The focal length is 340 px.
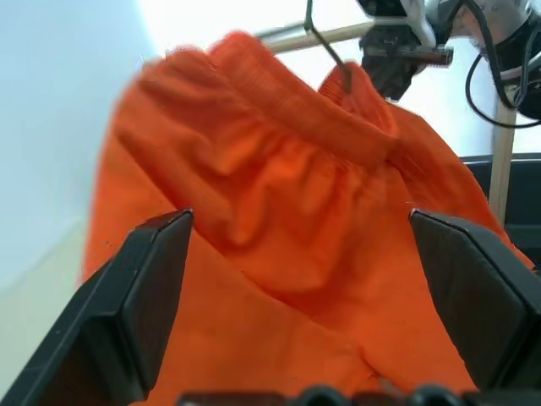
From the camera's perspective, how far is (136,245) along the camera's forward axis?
0.076m

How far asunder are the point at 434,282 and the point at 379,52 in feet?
0.866

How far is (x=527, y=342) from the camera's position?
2.44 inches

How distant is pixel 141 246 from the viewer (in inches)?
2.95

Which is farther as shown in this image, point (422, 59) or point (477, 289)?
point (422, 59)

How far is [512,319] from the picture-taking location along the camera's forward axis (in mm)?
63

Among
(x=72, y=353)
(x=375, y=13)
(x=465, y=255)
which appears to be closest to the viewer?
(x=72, y=353)

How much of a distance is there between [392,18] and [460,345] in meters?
0.290

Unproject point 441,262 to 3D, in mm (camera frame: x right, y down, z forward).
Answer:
(46, 16, 89)

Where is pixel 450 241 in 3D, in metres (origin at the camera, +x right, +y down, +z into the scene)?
(0.046, 0.010, 0.084)

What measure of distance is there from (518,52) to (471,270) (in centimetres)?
38.1

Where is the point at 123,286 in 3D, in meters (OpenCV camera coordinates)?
(-0.029, 0.016, 0.065)

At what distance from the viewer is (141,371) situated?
2.69 inches

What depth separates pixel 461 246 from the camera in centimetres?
7.9

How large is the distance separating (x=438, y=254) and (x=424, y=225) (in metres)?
0.011

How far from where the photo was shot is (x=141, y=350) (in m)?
0.067

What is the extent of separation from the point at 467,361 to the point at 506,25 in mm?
381

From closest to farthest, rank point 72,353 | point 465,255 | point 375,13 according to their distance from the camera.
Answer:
point 72,353
point 465,255
point 375,13

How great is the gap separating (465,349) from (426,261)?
2.6cm

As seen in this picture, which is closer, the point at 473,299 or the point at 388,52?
the point at 473,299

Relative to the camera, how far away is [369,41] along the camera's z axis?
0.298 m

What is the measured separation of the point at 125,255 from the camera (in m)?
0.073

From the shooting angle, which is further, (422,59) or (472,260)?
(422,59)
